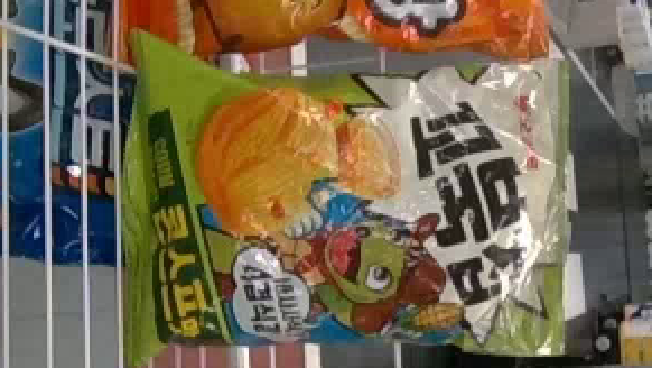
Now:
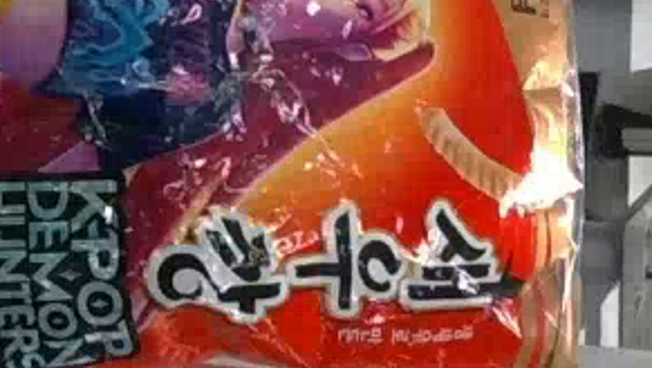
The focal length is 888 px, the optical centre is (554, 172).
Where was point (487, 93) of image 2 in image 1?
out of view
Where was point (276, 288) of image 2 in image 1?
out of view
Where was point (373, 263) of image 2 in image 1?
out of view
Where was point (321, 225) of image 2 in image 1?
out of view
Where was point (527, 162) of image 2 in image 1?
out of view
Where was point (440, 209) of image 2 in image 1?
out of view
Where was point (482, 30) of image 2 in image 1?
out of view
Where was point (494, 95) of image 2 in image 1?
out of view
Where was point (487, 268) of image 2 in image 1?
out of view
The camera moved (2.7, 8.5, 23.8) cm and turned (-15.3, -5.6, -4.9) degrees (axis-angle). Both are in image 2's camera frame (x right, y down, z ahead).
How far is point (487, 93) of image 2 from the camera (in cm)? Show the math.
Same point in image 1: out of view, so can't triangulate
Depth ≈ 25.0 cm
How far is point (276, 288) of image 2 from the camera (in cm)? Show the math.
Same point in image 1: out of view, so can't triangulate
Depth ≈ 22.4 cm
